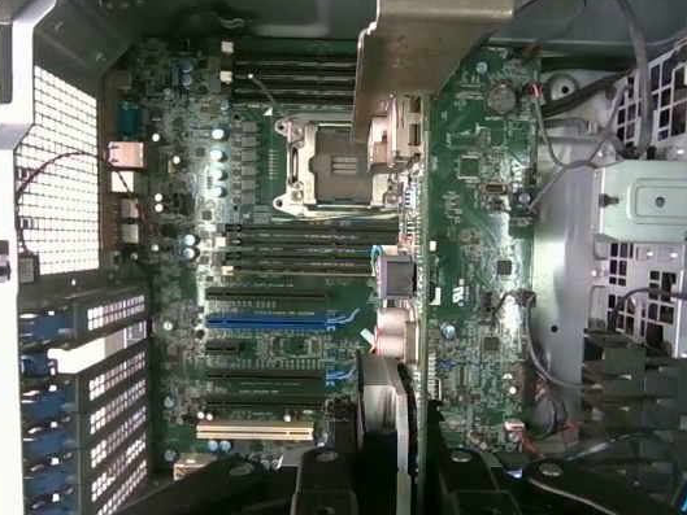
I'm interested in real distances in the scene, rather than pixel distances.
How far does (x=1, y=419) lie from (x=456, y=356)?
0.285 meters

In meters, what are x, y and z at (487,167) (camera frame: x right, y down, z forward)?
(0.107, -0.066, 0.378)

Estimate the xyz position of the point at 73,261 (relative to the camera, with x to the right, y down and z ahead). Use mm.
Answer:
(-164, 2, 313)

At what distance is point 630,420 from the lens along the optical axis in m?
0.309

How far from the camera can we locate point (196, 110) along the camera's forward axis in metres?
0.377

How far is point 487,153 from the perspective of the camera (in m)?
0.378

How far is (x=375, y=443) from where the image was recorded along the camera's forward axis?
0.115 metres

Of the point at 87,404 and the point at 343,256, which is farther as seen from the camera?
the point at 343,256

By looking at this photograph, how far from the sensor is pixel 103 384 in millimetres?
306

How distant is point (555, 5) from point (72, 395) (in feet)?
1.180

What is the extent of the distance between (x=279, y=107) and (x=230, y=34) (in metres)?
0.061

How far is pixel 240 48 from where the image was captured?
370mm

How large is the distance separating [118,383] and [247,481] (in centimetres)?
26.8

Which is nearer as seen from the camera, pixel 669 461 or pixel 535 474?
pixel 535 474

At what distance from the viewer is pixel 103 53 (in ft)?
1.025

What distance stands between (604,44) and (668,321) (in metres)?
0.203

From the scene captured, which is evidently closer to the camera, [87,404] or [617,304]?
[87,404]

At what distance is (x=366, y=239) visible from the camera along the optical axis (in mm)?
379

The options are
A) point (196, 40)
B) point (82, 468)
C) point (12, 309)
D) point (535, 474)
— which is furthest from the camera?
point (196, 40)

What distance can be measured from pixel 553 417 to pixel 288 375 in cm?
20.4

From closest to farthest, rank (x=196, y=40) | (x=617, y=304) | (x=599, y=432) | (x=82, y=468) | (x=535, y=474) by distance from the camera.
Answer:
(x=535, y=474) → (x=82, y=468) → (x=599, y=432) → (x=617, y=304) → (x=196, y=40)

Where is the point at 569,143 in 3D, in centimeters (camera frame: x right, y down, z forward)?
(17.4, -8.8, 39.1)

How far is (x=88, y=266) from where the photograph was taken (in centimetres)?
33.2
